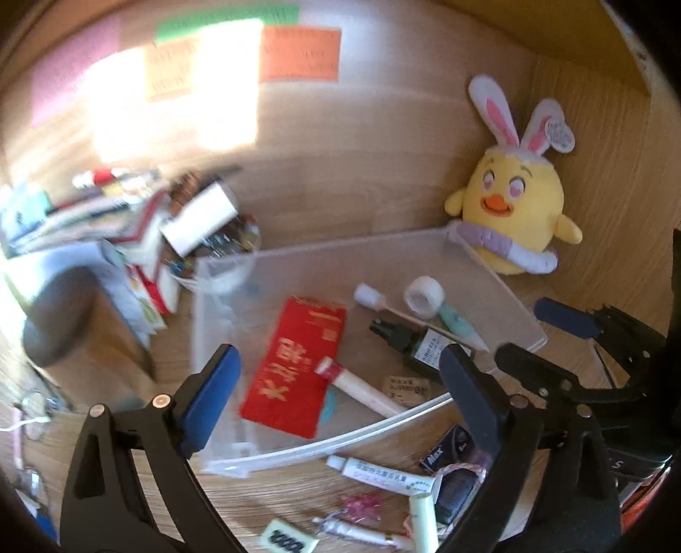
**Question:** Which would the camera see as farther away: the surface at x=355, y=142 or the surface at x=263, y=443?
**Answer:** the surface at x=355, y=142

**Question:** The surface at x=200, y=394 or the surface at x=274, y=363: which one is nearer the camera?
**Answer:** the surface at x=200, y=394

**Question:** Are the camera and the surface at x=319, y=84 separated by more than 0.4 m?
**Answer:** no

